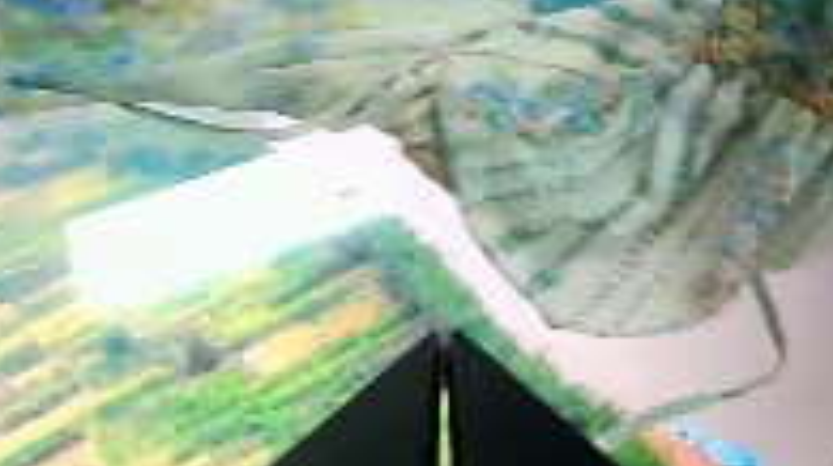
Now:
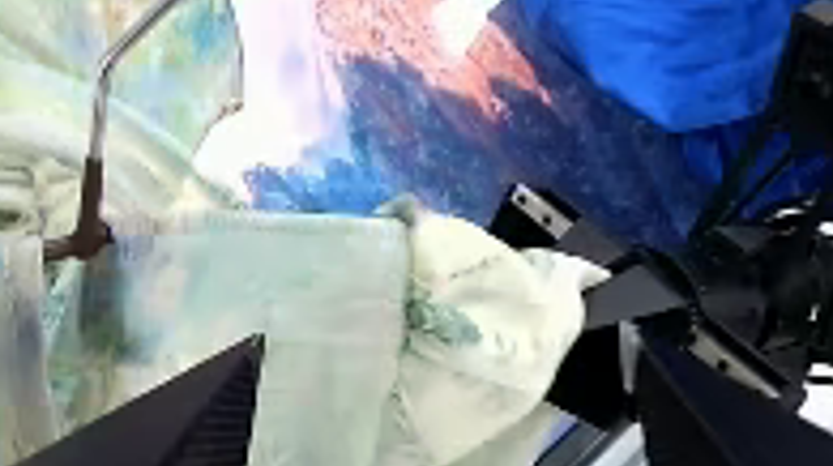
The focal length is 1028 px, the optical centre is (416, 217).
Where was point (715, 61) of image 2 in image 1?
out of view
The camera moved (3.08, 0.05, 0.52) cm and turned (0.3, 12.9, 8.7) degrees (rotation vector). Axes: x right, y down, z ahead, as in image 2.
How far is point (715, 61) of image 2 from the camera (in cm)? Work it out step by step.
Match in image 1: out of view, so can't triangulate
Estimated depth ≈ 77.5 cm
